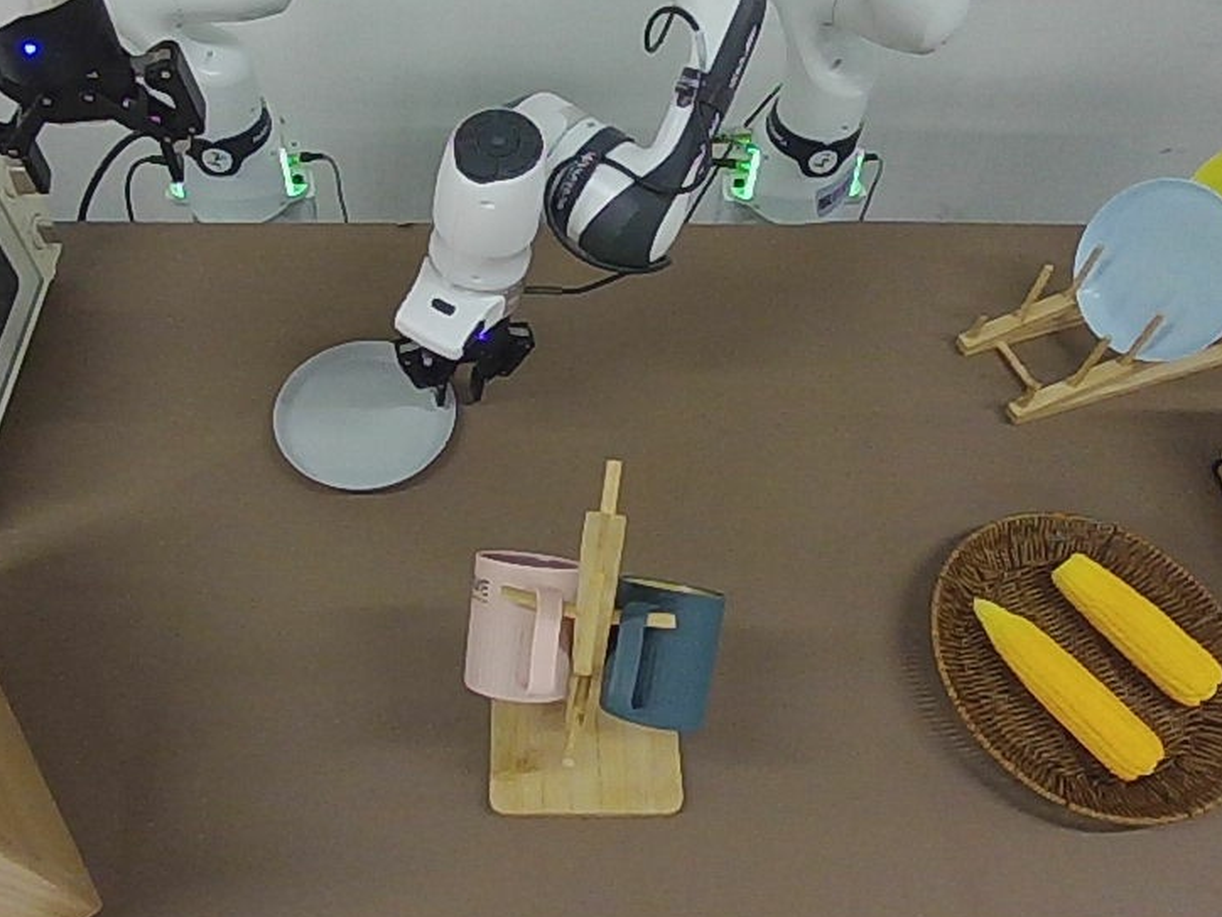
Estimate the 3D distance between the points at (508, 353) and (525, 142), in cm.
28.8
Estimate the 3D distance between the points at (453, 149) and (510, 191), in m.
0.06
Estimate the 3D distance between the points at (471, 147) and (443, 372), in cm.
28.4
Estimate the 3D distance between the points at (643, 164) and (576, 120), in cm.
7.2
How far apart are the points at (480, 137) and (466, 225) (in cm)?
6.8
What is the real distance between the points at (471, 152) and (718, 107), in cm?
20.9
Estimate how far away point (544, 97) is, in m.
0.88
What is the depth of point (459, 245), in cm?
83.7
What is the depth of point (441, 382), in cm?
103.9
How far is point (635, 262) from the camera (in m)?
0.87
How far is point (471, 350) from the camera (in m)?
0.96
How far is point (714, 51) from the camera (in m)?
0.82
